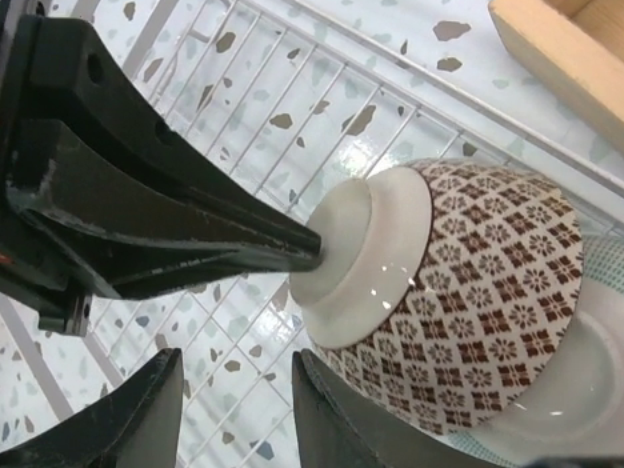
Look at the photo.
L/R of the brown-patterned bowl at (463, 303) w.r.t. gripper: right
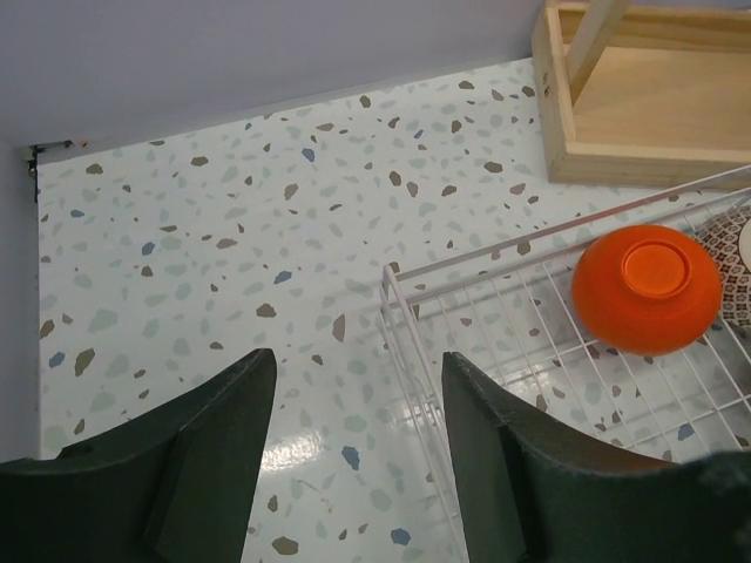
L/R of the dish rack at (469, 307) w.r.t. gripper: right
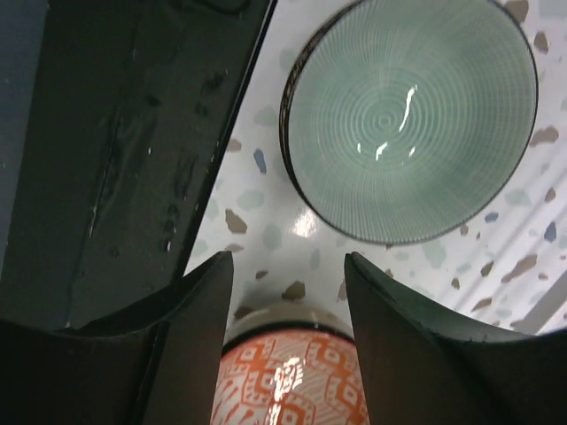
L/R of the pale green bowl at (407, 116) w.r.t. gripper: right
